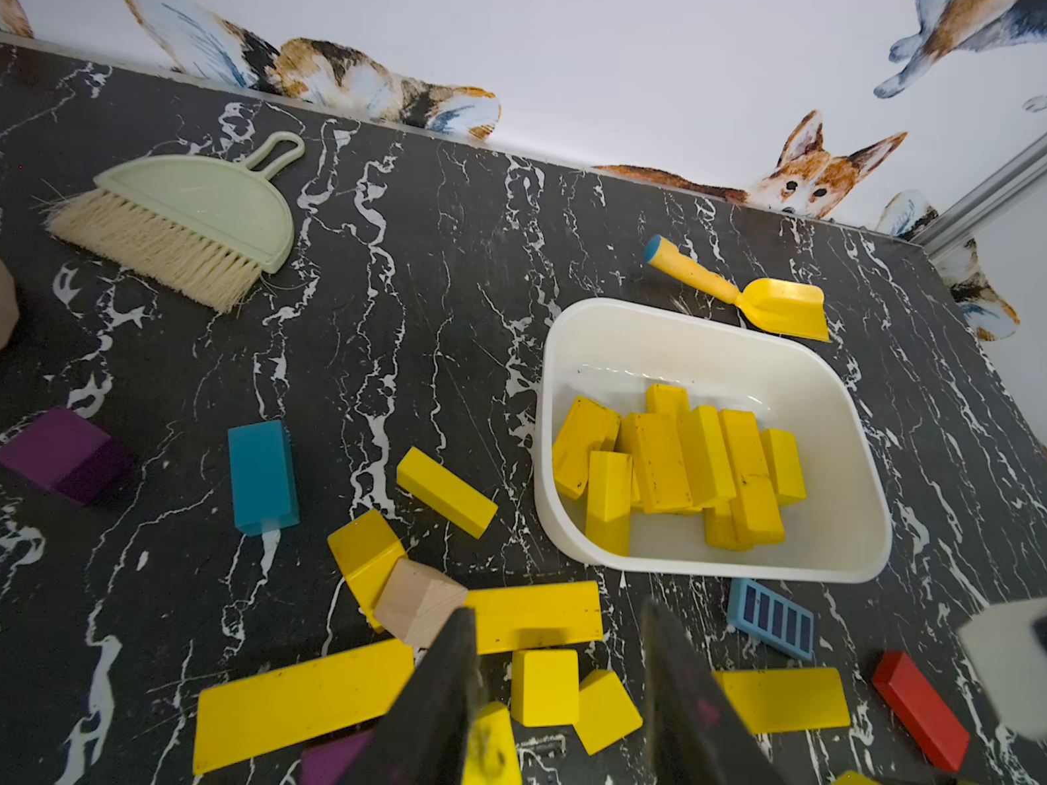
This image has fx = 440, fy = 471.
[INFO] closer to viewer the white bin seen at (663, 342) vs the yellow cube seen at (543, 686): the yellow cube
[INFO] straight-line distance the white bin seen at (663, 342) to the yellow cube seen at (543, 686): 22 centimetres
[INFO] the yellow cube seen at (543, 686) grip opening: 3 centimetres
